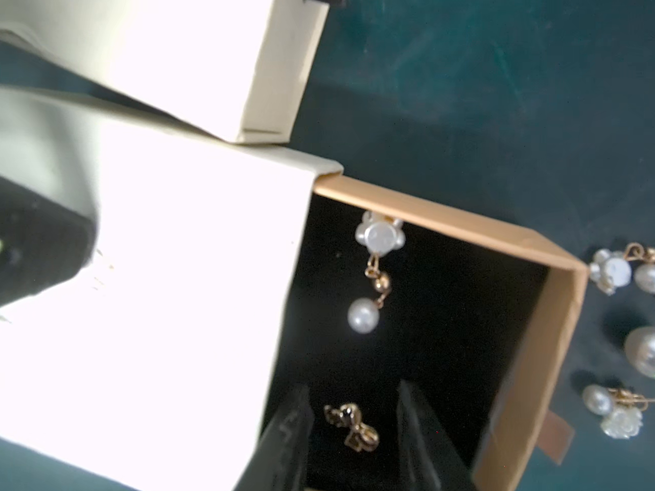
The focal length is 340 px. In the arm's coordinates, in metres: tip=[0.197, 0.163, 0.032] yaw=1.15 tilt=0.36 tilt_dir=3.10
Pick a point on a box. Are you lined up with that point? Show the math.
Box: pixel (166, 6)
Going straight down, the gripper lands at: (350, 360)
Error right in the image ≈ -0.037 m
Error up in the image ≈ 0.095 m
Image right, in the arm's axes = (cos(yaw), sin(yaw)) = (cos(1.15), sin(1.15)) = (0.408, 0.913)
Image up, in the arm's axes = (-sin(yaw), cos(yaw)) = (-0.913, 0.408)
Move = error right × image right + error up × image up = -0.037 × (0.408, 0.913) + 0.095 × (-0.913, 0.408) = (-0.102, 0.005) m
Goal = tip + move = (0.197, 0.163) + (-0.102, 0.005) = (0.095, 0.168) m
Distance to move = √((-0.102)² + 0.005²) = 0.102 m
Lined up (within 0.02 m)? 0.102 ≥ 0.02, so no
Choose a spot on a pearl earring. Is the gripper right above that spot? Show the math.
Pearl earring: pixel (621, 405)
Going straight down, the gripper lands at: (350, 360)
Error right in the image ≈ 0.087 m
Error up in the image ≈ -0.007 m
Image right, in the arm's axes = (cos(yaw), sin(yaw)) = (cos(1.15), sin(1.15)) = (0.408, 0.913)
Image up, in the arm's axes = (-sin(yaw), cos(yaw)) = (-0.913, 0.408)
Move = error right × image right + error up × image up = 0.087 × (0.408, 0.913) + (-0.007) × (-0.913, 0.408) = (0.042, 0.077) m
Goal = tip + move = (0.197, 0.163) + (0.042, 0.077) = (0.239, 0.240) m
Distance to move = √(0.042² + 0.077²) = 0.088 m
Lined up (within 0.02 m)? 0.088 ≥ 0.02, so no
